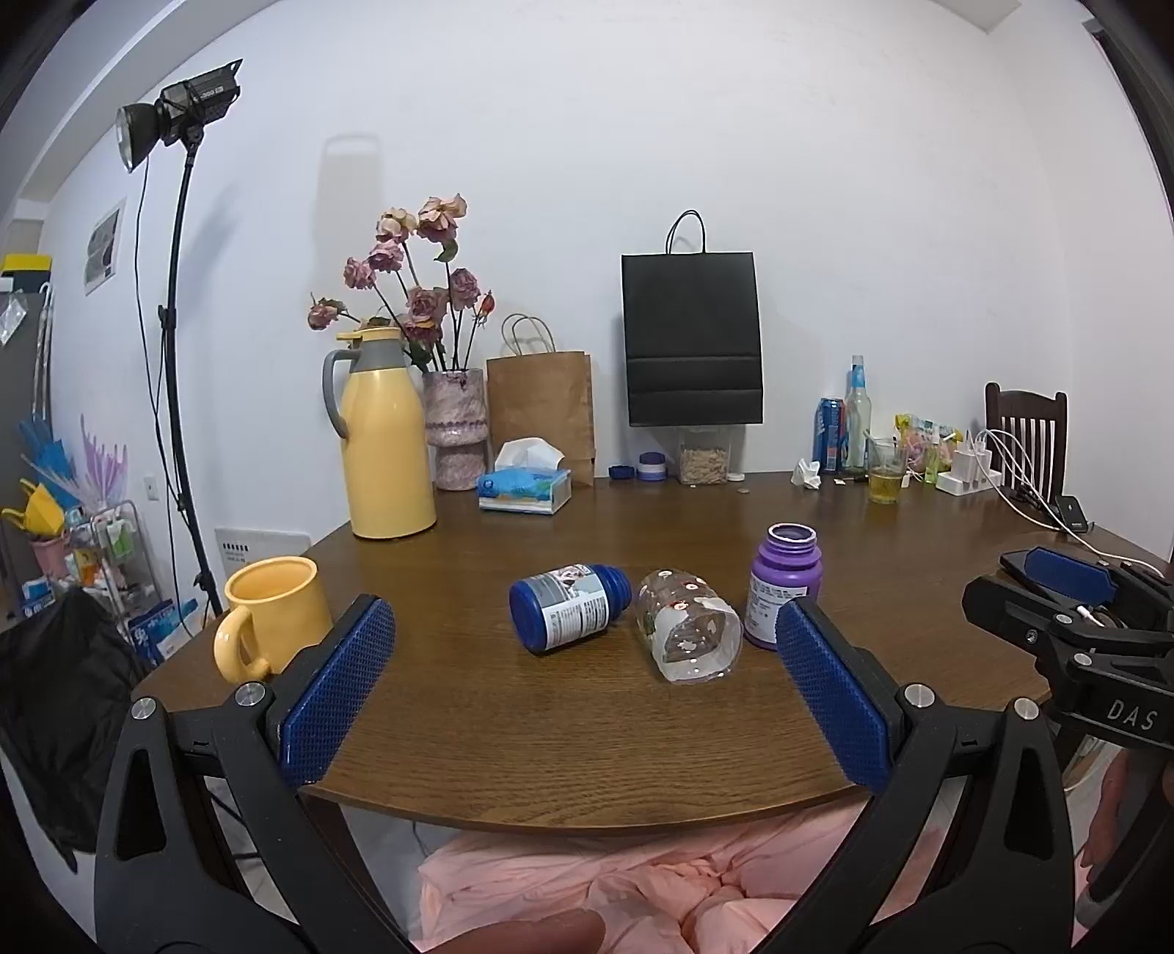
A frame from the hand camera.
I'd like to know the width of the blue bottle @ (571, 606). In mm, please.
65 millimetres
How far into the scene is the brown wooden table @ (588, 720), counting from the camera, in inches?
11.0 inches
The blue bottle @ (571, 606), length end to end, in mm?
106 millimetres
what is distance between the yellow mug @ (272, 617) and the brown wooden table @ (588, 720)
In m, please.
0.260 metres
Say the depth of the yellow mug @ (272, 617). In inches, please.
11.3 inches
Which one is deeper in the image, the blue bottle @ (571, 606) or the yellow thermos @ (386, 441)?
the yellow thermos
